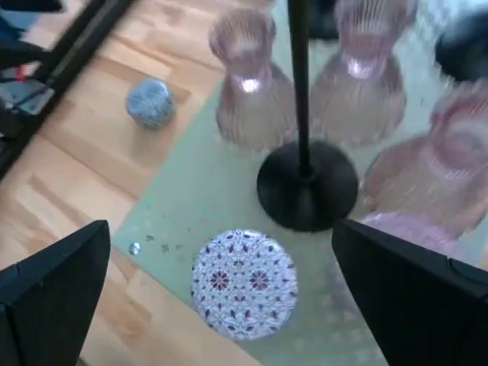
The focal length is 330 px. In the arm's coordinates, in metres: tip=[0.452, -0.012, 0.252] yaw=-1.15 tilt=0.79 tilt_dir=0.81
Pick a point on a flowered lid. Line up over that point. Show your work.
Flowered lid: pixel (244, 286)
Where the gripper would land: (272, 265)
Gap right in the image: about -0.016 m
Gap up in the image: about -0.011 m
Image right, in the arm's axes = (cos(yaw), sin(yaw)) = (cos(-1.15), sin(-1.15)) = (0.408, -0.913)
Image up, in the arm's axes = (-sin(yaw), cos(yaw)) = (0.913, 0.408)
Move = gap right * image right + gap up * image up = -0.016 * (0.408, -0.913) + (-0.011) * (0.913, 0.408) = (-0.017, 0.010) m
Target = tip + move = (0.452, -0.012) + (-0.017, 0.010) = (0.435, -0.002) m
Length of the move = sqrt((-0.017)^2 + 0.010^2) = 0.01972 m
Lined up already (within 0.02 m)? 0.01972 < 0.02, so yes
